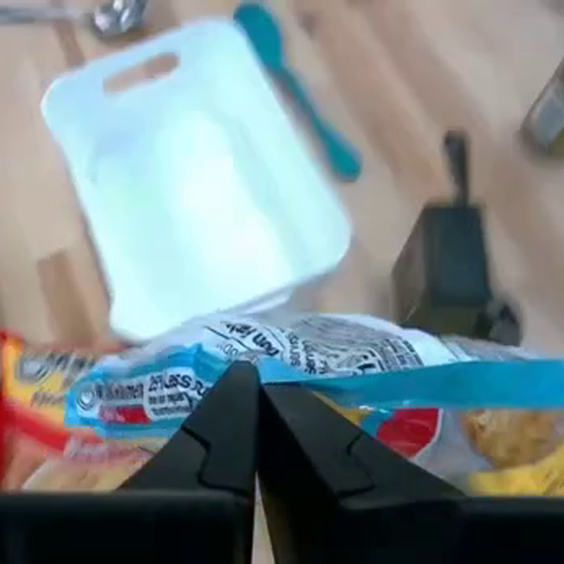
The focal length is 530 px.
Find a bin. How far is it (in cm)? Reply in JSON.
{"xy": [193, 171], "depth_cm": 40.1}
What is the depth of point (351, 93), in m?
0.410
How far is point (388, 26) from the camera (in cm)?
42.8
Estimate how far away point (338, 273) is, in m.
0.362
